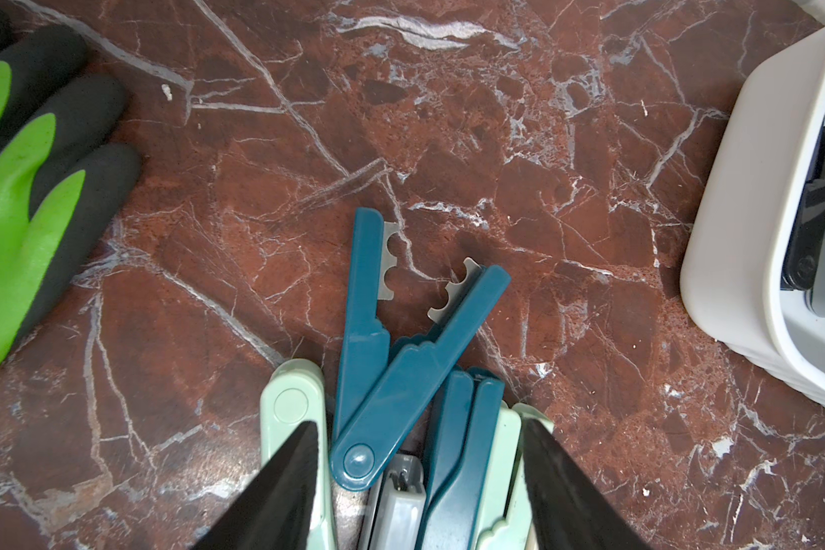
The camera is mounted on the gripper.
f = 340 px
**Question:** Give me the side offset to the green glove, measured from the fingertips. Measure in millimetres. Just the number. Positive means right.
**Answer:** -180

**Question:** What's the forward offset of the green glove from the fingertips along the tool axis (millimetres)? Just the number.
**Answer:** 90

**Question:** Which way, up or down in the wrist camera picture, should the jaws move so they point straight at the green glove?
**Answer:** up

